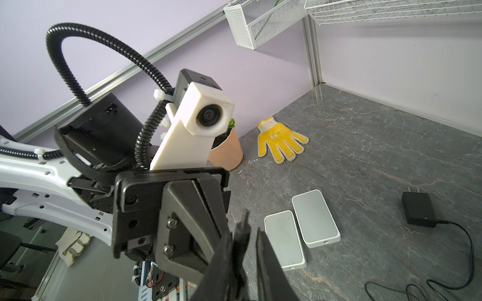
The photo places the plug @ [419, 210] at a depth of 29.3 cm.
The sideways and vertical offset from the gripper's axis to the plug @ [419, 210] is 30.7 cm right and 14.0 cm down.
